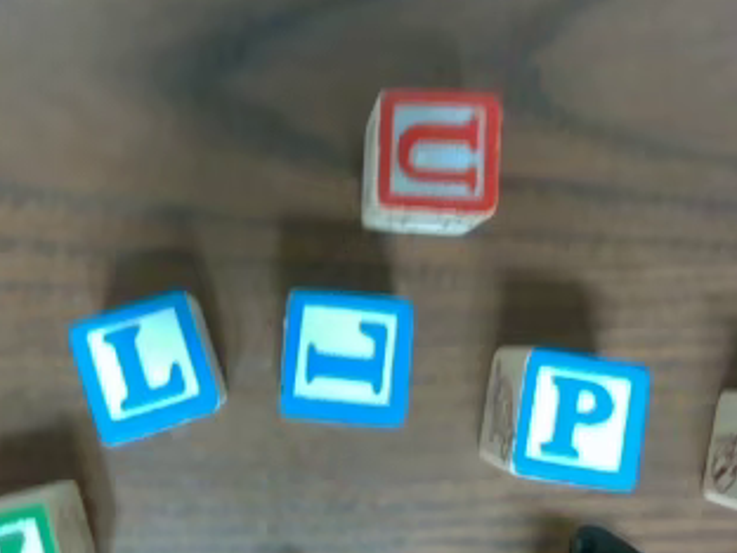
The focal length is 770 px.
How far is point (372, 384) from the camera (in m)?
0.183
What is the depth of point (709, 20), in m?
0.219
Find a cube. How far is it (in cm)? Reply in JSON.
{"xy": [433, 180], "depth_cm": 18.6}
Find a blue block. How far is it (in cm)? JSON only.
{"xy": [348, 334], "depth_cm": 18.4}
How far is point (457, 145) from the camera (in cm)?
18.7
